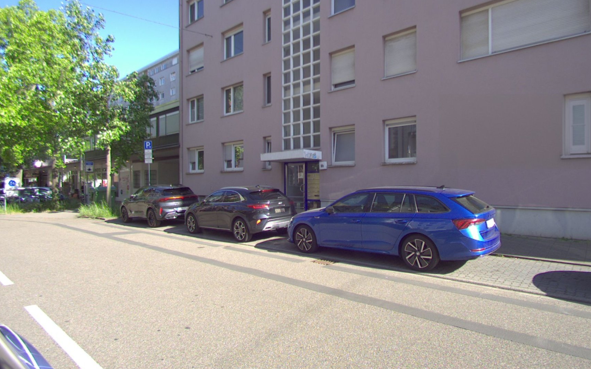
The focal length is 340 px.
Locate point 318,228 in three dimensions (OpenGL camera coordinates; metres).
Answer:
(0.50, -0.93, -7.54)

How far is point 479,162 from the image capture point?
934cm

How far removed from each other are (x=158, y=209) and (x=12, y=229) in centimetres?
580

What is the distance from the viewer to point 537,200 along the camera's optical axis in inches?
333

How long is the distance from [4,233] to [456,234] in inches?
569

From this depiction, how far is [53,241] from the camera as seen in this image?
10056 mm

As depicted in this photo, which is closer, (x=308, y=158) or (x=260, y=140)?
(x=308, y=158)

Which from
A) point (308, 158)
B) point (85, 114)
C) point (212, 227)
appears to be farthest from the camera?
point (85, 114)

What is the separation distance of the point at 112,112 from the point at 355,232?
52.0 ft

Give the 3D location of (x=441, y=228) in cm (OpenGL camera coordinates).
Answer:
(247, -73, -578)

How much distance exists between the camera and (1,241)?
9927 millimetres

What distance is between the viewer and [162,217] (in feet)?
42.1

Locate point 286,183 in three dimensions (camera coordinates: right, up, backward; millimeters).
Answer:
(-373, 65, -14544)

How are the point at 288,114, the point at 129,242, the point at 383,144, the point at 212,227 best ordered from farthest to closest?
1. the point at 288,114
2. the point at 383,144
3. the point at 212,227
4. the point at 129,242

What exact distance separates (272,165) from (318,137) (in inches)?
101

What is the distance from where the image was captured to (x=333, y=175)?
12684mm

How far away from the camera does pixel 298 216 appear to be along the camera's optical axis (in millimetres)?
8183

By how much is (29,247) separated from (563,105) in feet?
45.4

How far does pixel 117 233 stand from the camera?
11837mm

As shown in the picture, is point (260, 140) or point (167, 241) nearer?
point (167, 241)

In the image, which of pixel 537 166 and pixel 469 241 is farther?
pixel 537 166

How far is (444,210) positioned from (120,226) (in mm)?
13245

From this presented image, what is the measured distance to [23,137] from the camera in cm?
2197
